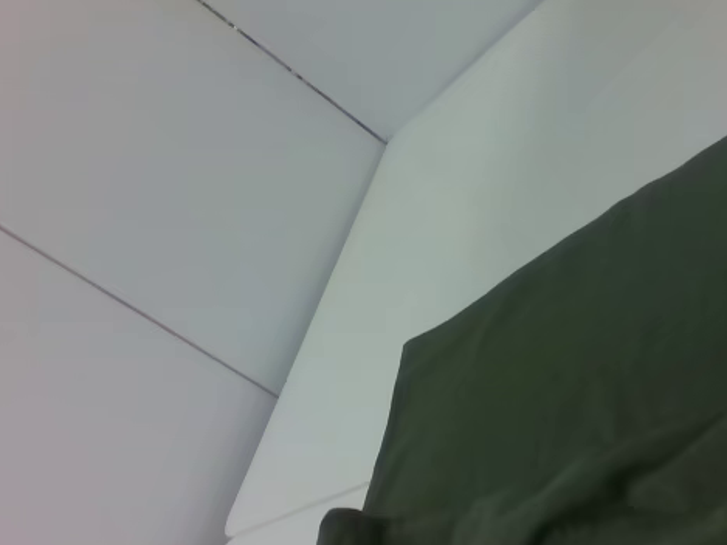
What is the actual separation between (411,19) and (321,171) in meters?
0.220

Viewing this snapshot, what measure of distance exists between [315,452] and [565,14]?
19.90 inches

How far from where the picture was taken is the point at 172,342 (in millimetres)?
1024

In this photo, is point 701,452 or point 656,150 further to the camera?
point 656,150

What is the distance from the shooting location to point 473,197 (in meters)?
0.875

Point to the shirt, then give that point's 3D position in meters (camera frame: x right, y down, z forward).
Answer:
[665, 407], at (0.150, 0.067, 0.462)

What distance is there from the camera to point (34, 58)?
3.395 ft

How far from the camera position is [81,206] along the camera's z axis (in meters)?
1.018

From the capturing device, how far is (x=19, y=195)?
0.987 metres

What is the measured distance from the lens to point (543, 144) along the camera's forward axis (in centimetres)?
80.3

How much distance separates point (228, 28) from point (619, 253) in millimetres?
722

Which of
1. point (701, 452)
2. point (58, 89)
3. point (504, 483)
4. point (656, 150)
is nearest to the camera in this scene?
point (701, 452)

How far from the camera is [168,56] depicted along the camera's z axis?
1117mm

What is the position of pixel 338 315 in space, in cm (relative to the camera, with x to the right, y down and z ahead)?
(-2.7, 4.7, 102.4)

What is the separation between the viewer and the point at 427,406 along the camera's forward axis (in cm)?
69.8

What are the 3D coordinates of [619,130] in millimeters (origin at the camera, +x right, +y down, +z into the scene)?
(190, -105, 694)

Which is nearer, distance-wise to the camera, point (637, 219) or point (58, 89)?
point (637, 219)

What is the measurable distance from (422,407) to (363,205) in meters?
0.532
